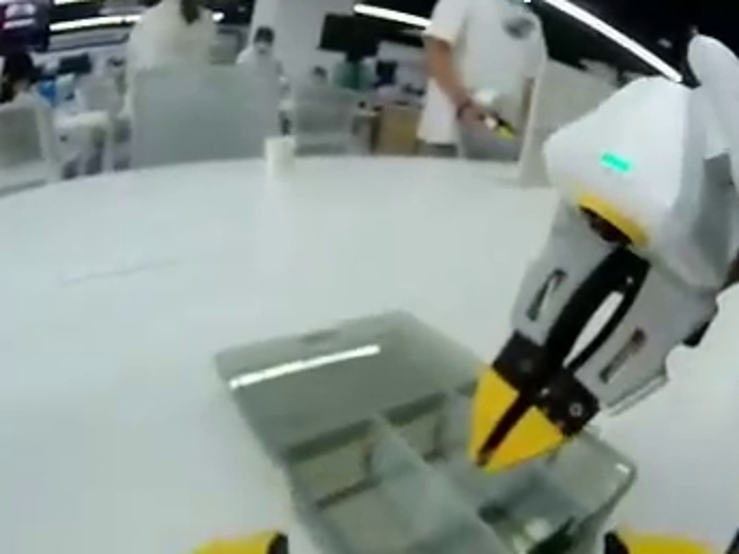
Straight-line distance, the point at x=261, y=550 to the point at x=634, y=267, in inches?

6.9

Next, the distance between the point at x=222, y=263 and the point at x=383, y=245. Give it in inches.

8.6

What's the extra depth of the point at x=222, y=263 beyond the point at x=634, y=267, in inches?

14.0

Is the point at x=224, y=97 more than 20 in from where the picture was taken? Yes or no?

Yes.

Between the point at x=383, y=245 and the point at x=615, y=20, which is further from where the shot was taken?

point at x=615, y=20

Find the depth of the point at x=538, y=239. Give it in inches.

29.3

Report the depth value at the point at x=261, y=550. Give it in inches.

3.5

